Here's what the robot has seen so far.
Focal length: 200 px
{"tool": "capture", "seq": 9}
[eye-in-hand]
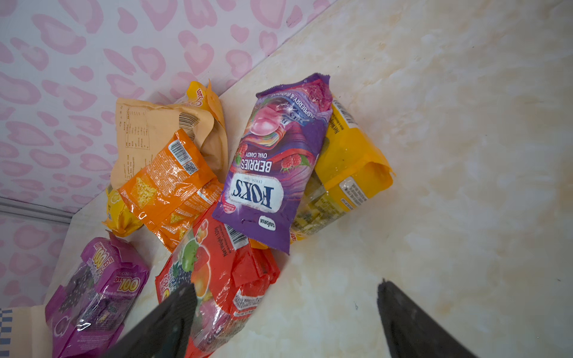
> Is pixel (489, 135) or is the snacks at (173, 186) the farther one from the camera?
The snacks at (173, 186).
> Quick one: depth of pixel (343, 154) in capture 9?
177 millimetres.
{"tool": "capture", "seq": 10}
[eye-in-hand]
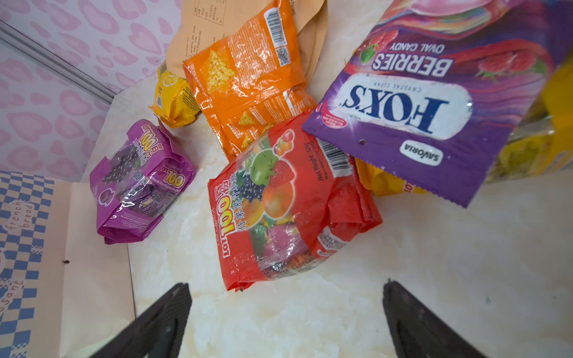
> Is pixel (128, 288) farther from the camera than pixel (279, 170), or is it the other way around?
Pixel (128, 288).
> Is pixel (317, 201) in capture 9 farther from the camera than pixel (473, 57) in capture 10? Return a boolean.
True
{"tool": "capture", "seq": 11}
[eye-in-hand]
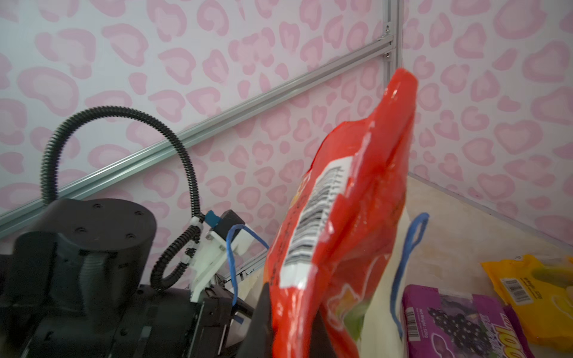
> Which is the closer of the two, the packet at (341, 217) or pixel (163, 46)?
The packet at (341, 217).
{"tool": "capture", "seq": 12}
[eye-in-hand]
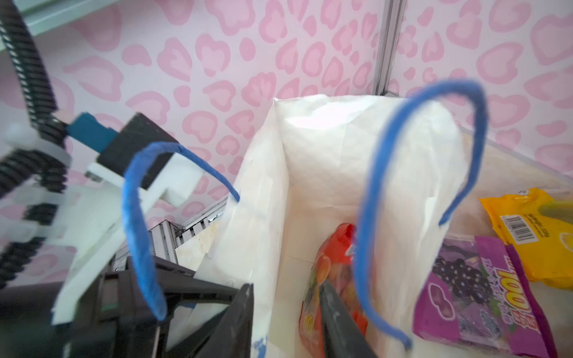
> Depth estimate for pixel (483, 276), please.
272 millimetres.
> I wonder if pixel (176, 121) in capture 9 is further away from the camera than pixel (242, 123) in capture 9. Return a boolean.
False
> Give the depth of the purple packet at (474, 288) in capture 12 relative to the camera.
266 millimetres.
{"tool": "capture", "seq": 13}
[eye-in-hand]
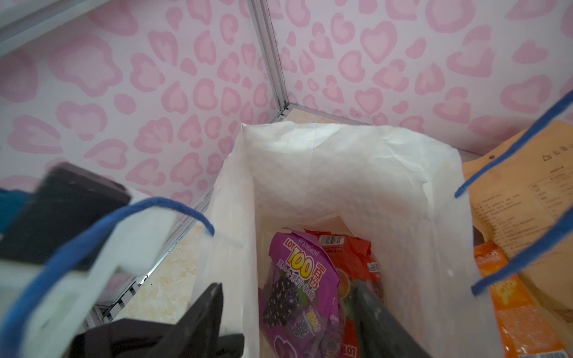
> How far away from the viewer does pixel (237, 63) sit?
536 millimetres.
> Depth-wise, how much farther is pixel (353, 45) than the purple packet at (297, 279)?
179 millimetres.
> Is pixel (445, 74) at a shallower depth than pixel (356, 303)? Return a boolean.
False
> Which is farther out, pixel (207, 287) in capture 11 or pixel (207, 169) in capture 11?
Pixel (207, 169) in capture 11.
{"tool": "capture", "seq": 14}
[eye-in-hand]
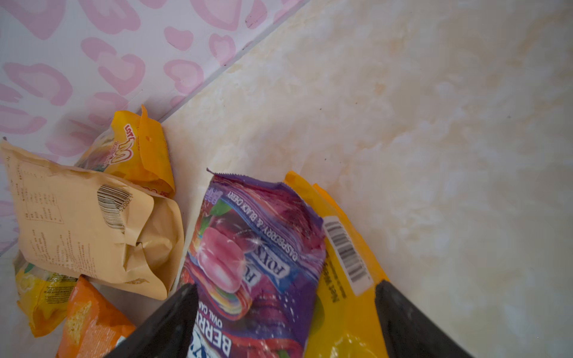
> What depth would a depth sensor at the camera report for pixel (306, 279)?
120 millimetres.
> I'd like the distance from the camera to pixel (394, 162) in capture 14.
188 millimetres.
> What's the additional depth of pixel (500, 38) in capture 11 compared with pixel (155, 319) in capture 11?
214 millimetres.
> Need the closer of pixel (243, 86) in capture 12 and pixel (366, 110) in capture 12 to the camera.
Pixel (366, 110) in capture 12.
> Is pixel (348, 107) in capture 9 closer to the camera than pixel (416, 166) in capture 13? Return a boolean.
False
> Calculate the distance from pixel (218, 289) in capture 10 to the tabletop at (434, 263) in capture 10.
223 millimetres.
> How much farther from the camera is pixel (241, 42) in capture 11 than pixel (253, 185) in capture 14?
273 millimetres.
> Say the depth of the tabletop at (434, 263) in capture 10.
160 millimetres.
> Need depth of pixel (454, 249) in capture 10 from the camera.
157 millimetres.
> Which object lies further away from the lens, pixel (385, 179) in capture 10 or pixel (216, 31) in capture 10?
Pixel (216, 31) in capture 10.
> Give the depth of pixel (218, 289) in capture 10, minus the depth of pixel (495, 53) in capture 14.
64 millimetres.
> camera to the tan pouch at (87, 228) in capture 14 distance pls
236 millimetres.
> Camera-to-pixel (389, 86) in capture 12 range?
626 millimetres.
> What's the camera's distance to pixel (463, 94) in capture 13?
390 millimetres.
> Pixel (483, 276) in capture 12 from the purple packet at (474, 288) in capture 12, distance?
22 millimetres.
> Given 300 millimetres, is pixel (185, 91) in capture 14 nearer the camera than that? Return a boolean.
False
